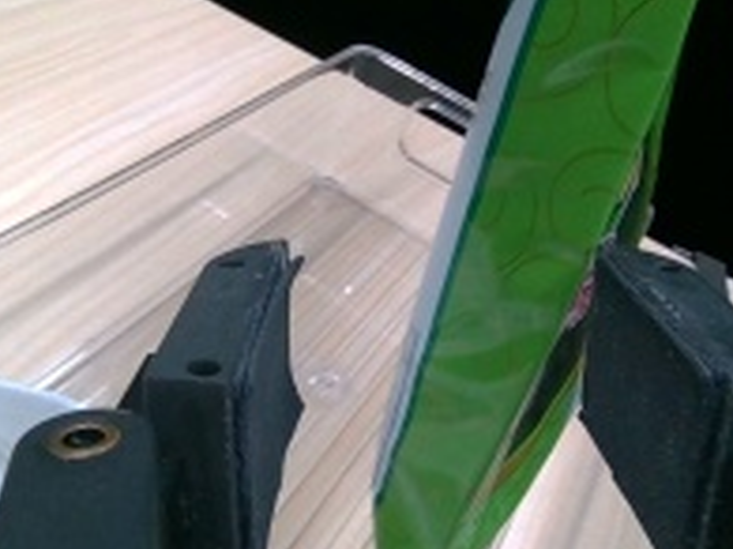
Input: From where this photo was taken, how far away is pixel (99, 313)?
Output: 12.6 in
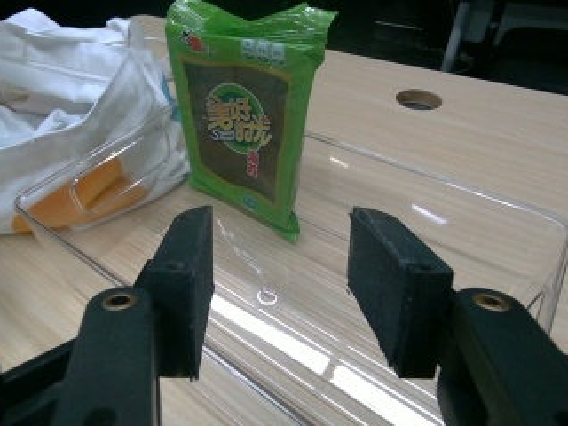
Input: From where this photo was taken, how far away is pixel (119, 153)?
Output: 10.6 in
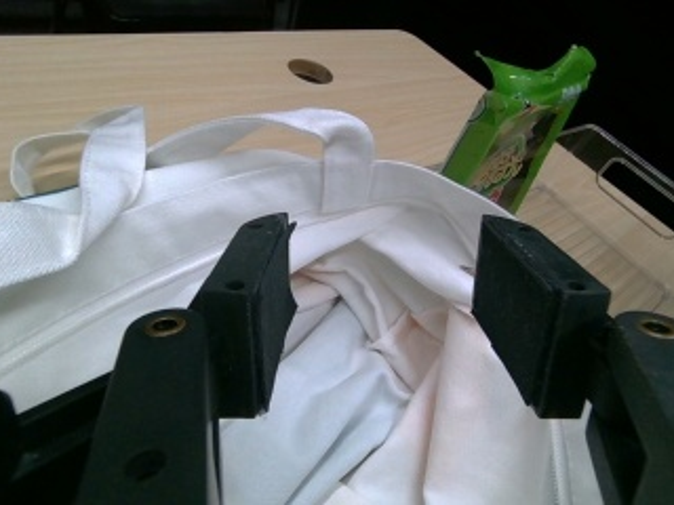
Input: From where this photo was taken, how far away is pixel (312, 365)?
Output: 9.2 in
